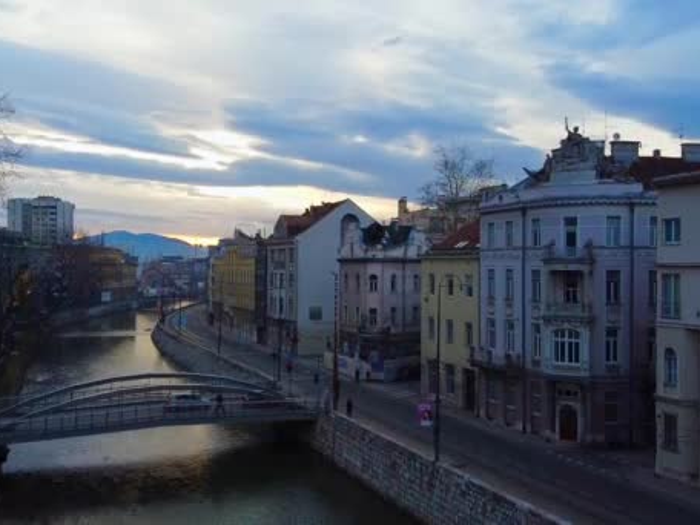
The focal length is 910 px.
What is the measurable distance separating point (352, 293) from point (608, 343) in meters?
29.0

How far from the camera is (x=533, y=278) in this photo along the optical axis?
122 feet

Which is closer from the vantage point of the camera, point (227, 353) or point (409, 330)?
point (409, 330)

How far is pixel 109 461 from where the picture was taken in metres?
39.2

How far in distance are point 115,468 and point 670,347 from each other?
22.5 metres

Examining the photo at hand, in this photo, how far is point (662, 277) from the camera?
29422 millimetres

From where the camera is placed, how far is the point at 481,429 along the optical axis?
37972 millimetres

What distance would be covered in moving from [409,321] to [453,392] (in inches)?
637

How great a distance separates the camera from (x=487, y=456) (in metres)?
32.0

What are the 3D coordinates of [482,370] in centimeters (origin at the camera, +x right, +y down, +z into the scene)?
(586, 478, 4048)

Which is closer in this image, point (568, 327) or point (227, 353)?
point (568, 327)

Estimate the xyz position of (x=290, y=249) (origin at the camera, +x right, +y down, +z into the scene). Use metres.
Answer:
(-4.65, -1.03, 71.87)

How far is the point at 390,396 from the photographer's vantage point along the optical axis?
47.6 metres

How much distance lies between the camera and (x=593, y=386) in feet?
115

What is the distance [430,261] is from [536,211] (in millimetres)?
11660

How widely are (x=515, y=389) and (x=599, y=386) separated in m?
4.25

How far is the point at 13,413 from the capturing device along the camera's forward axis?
37.5 m

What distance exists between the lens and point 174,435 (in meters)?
45.9

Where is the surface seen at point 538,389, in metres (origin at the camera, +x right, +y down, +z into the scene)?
(7.55, 5.09, 36.85)

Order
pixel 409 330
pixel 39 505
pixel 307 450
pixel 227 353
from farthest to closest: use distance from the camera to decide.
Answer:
pixel 227 353 > pixel 409 330 > pixel 307 450 > pixel 39 505

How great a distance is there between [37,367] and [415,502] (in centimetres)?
4995

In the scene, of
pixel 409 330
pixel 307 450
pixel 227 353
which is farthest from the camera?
pixel 227 353

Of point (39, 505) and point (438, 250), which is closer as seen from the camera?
point (39, 505)
